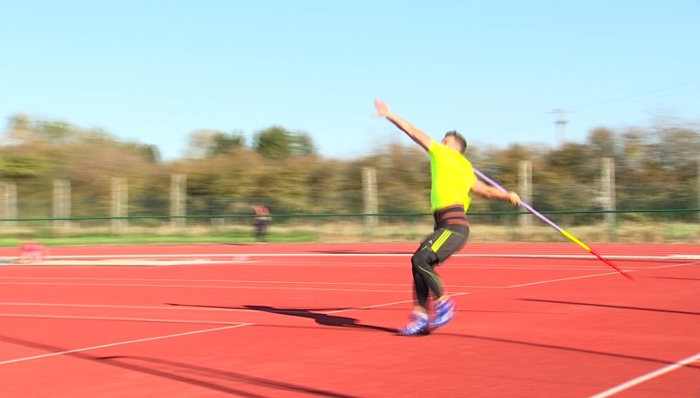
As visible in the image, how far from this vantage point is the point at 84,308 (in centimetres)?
1141

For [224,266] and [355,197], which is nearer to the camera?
[224,266]

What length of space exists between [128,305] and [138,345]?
13.0ft

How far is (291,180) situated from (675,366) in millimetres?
42319

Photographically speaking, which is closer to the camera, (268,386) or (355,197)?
(268,386)

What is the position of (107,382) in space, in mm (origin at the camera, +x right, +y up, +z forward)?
(-1807, -1359, 6234)

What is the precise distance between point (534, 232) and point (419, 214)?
4.34m

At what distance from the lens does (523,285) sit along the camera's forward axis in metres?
13.6

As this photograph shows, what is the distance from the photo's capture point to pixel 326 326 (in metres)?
8.99

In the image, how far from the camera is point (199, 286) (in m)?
14.9

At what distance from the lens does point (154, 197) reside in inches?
1569

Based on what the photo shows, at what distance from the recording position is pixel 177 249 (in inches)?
1188

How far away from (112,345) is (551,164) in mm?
39973

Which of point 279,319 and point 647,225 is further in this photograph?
point 647,225

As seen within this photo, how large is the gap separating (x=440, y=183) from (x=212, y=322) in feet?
10.9

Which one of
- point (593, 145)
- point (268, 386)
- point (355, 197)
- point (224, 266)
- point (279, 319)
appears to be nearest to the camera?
point (268, 386)

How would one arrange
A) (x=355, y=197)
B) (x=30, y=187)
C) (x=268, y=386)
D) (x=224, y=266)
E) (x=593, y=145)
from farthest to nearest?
(x=30, y=187) > (x=593, y=145) > (x=355, y=197) > (x=224, y=266) > (x=268, y=386)

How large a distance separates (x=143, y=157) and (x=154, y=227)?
23.3 metres

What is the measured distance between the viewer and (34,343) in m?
8.31

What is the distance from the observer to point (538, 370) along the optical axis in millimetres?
6246

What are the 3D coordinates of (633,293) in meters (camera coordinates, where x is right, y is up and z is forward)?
(3.91, -1.30, 11.58)

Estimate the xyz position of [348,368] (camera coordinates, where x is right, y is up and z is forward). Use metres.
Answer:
(-0.01, -1.32, 6.52)

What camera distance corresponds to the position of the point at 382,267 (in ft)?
61.2
